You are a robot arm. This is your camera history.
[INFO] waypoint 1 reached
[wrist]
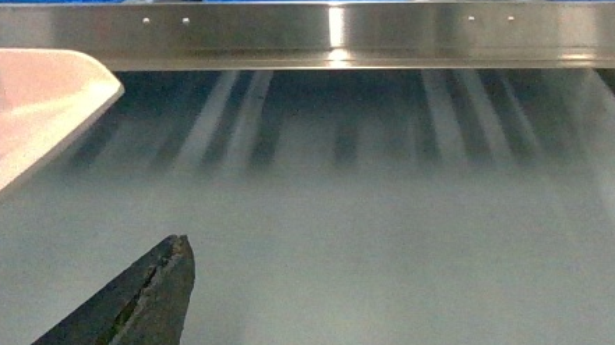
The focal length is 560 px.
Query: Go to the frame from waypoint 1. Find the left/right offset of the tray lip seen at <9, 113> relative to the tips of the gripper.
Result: 23.1 centimetres left
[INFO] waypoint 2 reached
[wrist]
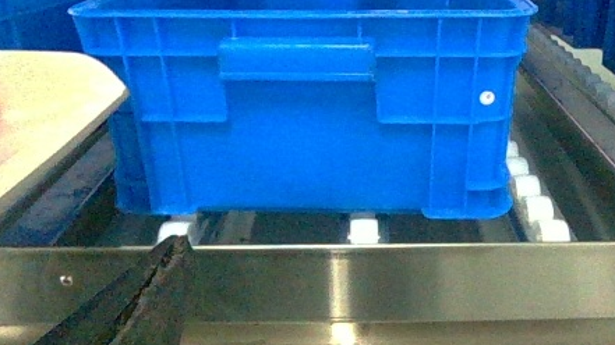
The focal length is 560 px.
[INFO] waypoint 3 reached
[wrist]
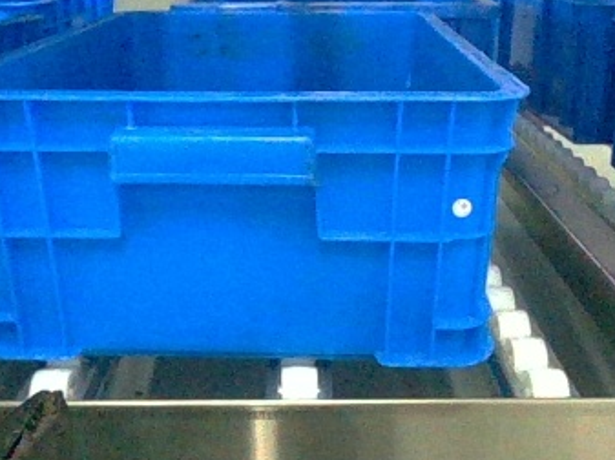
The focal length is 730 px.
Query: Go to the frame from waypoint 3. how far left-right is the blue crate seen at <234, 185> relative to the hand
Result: 4.8 centimetres left
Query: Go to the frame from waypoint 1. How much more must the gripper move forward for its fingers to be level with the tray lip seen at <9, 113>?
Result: 21.8 centimetres
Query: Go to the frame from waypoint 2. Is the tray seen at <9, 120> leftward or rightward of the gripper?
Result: Left
